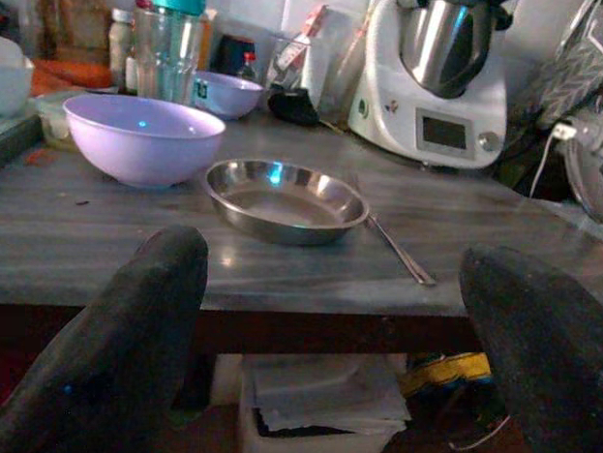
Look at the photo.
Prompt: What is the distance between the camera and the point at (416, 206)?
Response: 19.3 in.

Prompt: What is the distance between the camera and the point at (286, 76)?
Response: 31.1 in.

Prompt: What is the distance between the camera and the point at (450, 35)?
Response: 26.8 in.

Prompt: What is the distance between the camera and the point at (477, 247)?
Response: 3.9 in.

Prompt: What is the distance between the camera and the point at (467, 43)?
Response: 26.5 in.

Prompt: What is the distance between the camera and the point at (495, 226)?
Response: 19.0 in.

